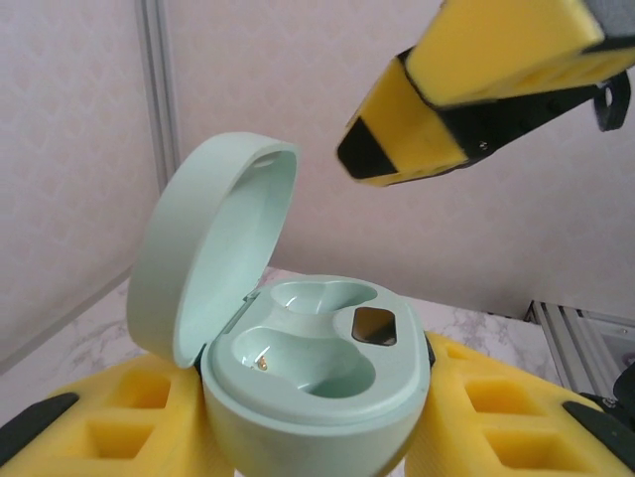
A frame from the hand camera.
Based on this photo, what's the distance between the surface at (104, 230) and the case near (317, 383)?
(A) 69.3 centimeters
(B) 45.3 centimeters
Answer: (A) 69.3 centimeters
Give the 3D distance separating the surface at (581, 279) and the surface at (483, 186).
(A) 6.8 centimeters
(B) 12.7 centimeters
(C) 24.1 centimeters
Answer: (C) 24.1 centimeters
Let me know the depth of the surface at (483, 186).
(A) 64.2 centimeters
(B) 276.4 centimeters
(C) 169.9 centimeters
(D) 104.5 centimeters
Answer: (A) 64.2 centimeters
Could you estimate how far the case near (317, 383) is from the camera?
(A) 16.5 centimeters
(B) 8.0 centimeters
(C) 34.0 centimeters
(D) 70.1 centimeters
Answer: (B) 8.0 centimeters
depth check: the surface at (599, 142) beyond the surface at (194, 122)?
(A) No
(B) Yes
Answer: (A) No
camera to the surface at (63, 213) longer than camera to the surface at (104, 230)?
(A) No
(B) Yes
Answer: (A) No
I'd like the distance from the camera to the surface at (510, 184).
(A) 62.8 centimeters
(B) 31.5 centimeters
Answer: (A) 62.8 centimeters
